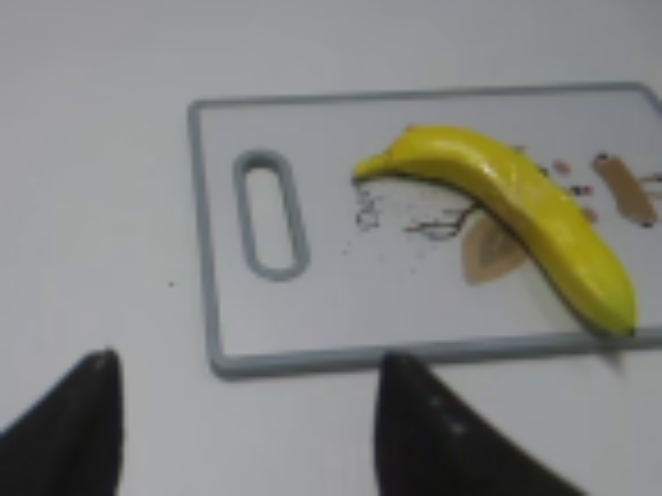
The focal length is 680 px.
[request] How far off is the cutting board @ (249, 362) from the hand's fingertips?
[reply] About 26.3 centimetres from the cutting board @ (249, 362).
